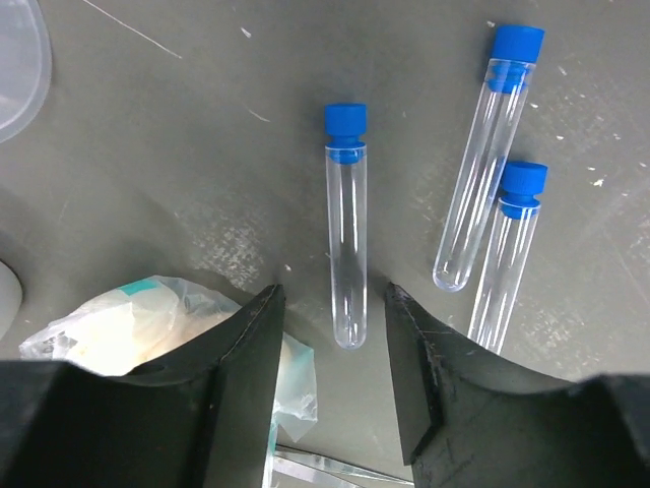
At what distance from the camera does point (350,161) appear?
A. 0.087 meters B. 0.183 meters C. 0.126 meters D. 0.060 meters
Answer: C. 0.126 meters
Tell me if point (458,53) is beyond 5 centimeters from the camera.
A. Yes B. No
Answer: A. Yes
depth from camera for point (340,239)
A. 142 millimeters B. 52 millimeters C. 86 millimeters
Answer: A. 142 millimeters
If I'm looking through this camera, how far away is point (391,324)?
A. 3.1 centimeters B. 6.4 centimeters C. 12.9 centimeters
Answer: C. 12.9 centimeters
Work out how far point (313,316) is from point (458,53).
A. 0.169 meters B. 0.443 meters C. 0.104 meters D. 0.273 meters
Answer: C. 0.104 meters
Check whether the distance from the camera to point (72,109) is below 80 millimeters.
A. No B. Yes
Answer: A. No
